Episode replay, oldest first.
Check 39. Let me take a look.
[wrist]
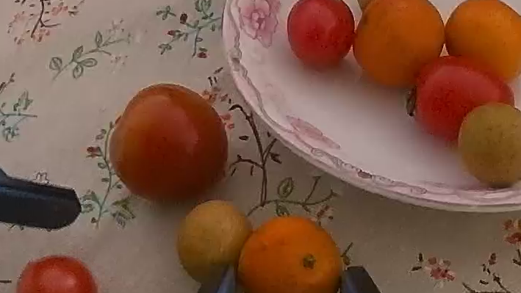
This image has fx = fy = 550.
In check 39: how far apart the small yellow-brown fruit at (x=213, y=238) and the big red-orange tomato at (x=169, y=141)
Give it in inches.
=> About 1.4 inches
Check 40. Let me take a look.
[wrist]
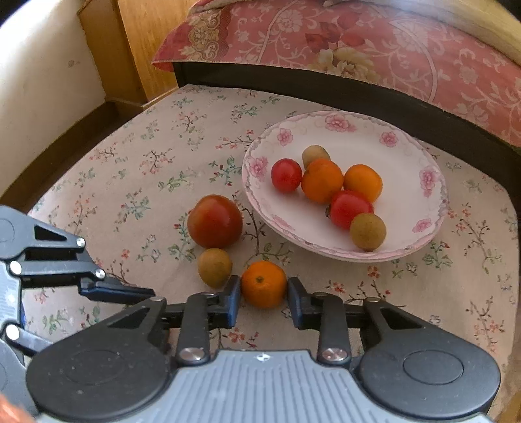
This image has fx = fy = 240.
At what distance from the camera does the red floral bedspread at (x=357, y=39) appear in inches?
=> About 8.6 inches
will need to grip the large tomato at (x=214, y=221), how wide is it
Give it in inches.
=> About 1.7 inches
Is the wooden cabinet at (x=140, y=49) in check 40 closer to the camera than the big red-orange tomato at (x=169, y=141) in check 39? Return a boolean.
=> False
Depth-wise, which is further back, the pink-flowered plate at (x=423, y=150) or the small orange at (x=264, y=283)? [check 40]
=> The pink-flowered plate
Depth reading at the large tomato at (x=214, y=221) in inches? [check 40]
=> About 6.8 inches
